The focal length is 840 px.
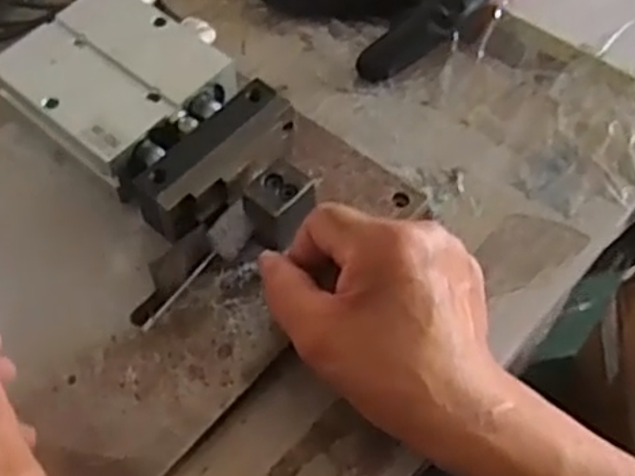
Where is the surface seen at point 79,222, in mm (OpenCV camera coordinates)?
(-134, -9, 460)

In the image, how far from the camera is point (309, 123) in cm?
49.7

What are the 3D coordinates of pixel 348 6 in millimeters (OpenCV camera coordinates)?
(20, -155, 552)

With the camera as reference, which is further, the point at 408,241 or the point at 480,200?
the point at 480,200

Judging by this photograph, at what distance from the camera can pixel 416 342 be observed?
0.357m

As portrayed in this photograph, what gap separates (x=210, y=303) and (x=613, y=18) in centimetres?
30.7

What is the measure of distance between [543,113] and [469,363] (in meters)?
0.201

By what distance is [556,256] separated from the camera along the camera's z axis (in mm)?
463

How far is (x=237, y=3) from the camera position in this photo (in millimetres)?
569

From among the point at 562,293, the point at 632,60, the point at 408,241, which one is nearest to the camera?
the point at 408,241

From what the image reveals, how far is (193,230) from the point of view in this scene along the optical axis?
43.2 centimetres

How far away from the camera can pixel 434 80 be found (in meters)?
0.522

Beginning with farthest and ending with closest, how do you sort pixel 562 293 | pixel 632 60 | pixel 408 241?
pixel 632 60 > pixel 562 293 > pixel 408 241

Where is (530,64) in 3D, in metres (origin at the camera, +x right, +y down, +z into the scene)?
(0.130, -0.107, 0.521)

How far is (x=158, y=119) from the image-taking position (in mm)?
451

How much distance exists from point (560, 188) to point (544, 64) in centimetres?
8.5

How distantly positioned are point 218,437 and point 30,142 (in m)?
0.210

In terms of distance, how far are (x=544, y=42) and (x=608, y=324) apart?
0.594 m

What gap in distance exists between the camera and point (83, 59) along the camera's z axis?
47.3 cm

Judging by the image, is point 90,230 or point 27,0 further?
point 27,0

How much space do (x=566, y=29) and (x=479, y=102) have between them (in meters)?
0.073

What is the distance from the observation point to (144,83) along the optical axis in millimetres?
462

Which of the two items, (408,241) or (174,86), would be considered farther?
(174,86)
